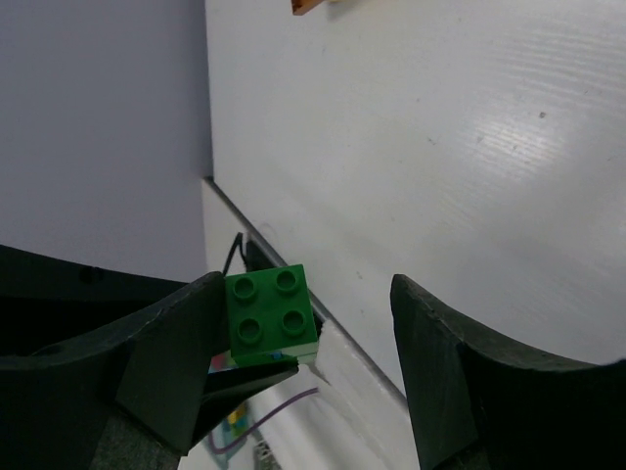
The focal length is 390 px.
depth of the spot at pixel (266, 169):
0.495 m
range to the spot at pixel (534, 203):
0.214 m
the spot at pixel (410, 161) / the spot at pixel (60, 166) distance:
0.548 m
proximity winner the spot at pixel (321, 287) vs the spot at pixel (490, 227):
The spot at pixel (490, 227)
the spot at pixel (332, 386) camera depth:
0.493 m
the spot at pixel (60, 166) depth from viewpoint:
0.576 m
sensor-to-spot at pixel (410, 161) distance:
0.285 m
